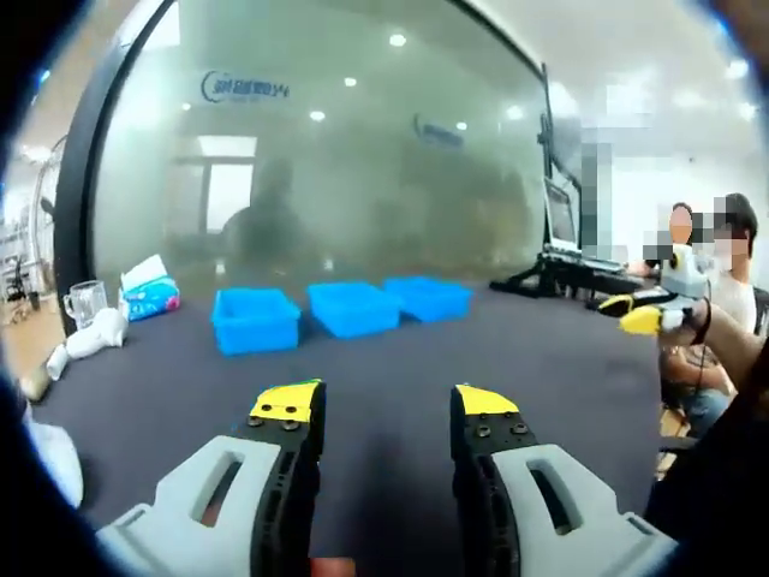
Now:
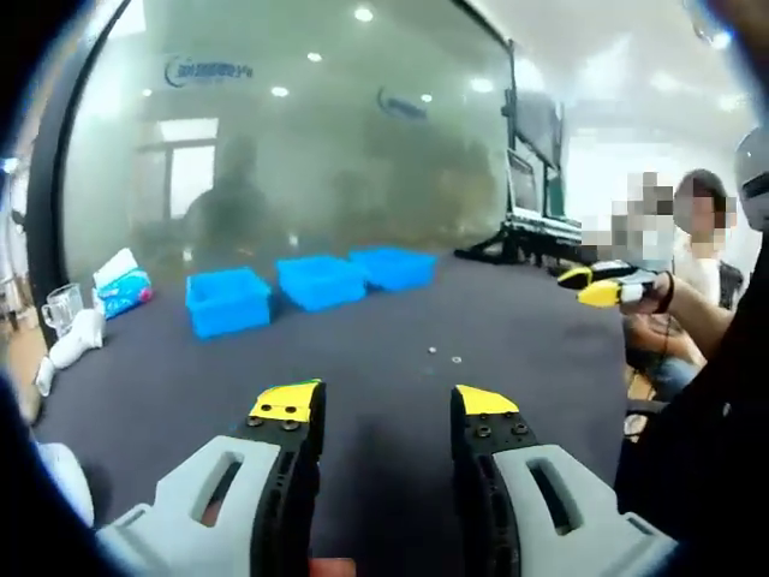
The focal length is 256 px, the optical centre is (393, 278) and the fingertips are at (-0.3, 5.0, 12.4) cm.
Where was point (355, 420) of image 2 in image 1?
[368, 436]
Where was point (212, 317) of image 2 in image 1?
[237, 335]
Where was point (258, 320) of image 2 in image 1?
[286, 342]
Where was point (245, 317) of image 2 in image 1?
[273, 338]
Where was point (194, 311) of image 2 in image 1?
[218, 327]
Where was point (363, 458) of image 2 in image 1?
[372, 471]
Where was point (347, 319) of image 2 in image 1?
[379, 347]
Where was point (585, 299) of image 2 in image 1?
[626, 326]
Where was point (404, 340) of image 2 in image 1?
[435, 373]
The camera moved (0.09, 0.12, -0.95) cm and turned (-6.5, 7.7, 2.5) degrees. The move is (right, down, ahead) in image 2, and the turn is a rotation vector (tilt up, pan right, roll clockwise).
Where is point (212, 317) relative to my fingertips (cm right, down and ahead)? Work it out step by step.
Match in image 1: (237, 335)
Lens distortion: too large to triangulate
Depth ≈ 26.1 cm
Right of the camera ≈ -23.0 cm
Down from the camera ≈ 5.0 cm
From the fingertips = (right, down, depth) − fingertips = (-23.0, 5.0, 26.1) − (-0.3, 5.0, 12.4) = (-22.7, 0.0, 13.7) cm
Between the fingers? no
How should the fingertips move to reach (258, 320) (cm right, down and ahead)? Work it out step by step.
Match in image 1: (286, 342)
Lens distortion: too large to triangulate
Depth ≈ 31.3 cm
Right of the camera ≈ -18.5 cm
Down from the camera ≈ 5.8 cm
From the fingertips = (right, down, depth) − fingertips = (-18.5, 5.8, 31.3) − (-0.3, 5.0, 12.4) = (-18.2, 0.8, 18.9) cm
Between the fingers? no
